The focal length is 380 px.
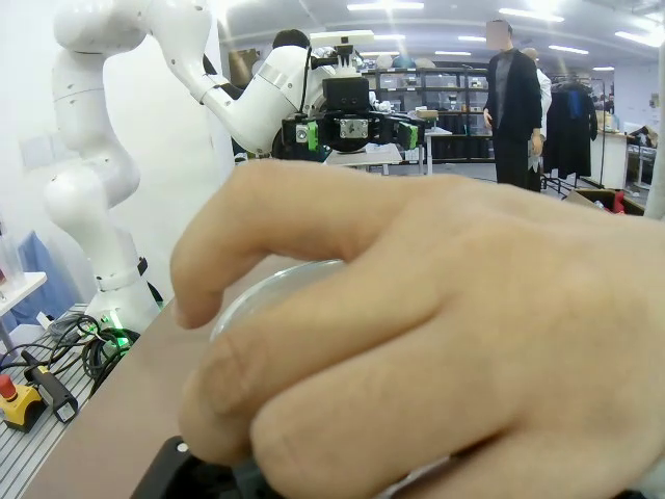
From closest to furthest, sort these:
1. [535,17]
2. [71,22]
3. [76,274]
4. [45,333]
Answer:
[71,22] < [45,333] < [76,274] < [535,17]

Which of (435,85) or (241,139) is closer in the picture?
(241,139)

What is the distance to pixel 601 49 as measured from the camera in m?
4.182

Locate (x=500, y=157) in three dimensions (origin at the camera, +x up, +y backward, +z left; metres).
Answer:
(0.842, -2.744, -1.433)

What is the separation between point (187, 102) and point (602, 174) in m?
4.918

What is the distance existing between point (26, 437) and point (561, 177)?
4920 millimetres

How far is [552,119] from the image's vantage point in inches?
137.04

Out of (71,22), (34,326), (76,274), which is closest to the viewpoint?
(71,22)

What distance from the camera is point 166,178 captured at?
67.77 inches

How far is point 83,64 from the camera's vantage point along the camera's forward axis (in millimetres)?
539

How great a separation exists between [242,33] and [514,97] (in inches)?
168.14

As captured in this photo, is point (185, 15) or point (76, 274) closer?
point (185, 15)

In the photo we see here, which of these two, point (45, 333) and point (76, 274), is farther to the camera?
point (76, 274)

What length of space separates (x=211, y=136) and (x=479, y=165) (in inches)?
189.37

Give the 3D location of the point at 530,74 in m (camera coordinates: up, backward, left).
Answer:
(1.415, -2.309, -1.569)

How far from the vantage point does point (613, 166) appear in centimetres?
388.2

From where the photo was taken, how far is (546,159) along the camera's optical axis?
12.413 ft

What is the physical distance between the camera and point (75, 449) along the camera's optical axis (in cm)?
33.6

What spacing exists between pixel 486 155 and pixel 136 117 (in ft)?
17.222

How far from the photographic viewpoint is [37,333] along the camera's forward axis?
1.235 m

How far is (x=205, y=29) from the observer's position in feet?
1.726

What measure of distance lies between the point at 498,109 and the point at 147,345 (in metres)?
2.915

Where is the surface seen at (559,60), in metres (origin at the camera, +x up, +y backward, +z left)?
(3.107, -4.439, -3.663)
